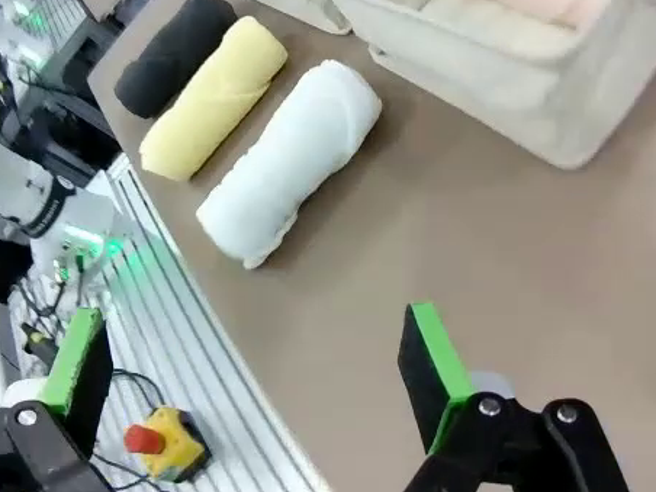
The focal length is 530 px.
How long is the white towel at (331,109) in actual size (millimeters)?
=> I'd say 206 mm.
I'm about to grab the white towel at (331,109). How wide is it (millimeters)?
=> 72 mm or so.
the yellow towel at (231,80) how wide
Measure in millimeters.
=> The yellow towel at (231,80): about 77 mm.
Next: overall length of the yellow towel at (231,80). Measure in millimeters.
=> Around 213 mm long.
